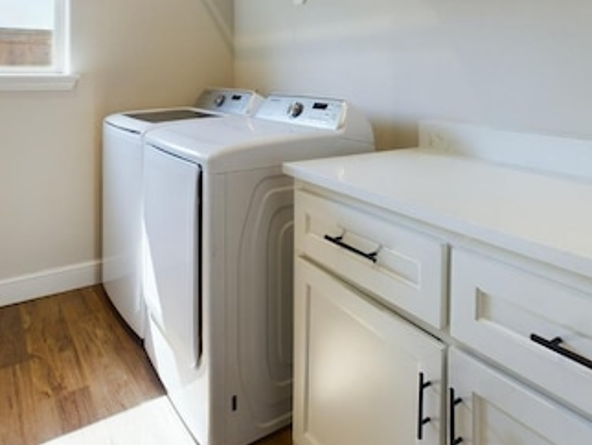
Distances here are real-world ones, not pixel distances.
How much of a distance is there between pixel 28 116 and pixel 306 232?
5.95 ft

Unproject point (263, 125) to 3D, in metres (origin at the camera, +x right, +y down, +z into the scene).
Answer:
(-0.12, -0.36, 1.94)

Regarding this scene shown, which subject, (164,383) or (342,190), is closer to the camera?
(342,190)

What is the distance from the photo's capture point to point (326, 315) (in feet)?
4.45

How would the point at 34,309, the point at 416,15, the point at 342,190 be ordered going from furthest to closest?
1. the point at 34,309
2. the point at 416,15
3. the point at 342,190

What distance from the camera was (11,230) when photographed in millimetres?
2583

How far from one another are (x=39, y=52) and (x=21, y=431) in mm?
1738

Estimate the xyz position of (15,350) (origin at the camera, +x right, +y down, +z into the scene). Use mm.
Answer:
(-1171, 527, 2229)

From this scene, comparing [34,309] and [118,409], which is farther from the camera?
[34,309]

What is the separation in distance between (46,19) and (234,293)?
1.84m

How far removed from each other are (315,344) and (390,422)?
30 centimetres

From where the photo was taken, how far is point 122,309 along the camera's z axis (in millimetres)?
2425

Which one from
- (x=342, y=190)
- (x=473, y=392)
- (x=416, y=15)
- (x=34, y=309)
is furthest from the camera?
(x=34, y=309)

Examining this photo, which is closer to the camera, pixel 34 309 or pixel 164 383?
pixel 164 383

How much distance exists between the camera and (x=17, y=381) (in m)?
2.02

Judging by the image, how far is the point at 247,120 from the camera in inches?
83.2

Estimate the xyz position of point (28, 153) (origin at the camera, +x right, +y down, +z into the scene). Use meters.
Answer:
(-1.31, -0.34, 2.55)

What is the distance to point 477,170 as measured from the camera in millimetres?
1430

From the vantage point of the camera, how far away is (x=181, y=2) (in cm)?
284

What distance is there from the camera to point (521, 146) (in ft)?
4.87

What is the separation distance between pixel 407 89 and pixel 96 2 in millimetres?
1695

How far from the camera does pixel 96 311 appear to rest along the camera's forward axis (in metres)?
2.58

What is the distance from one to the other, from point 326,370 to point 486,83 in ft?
3.13
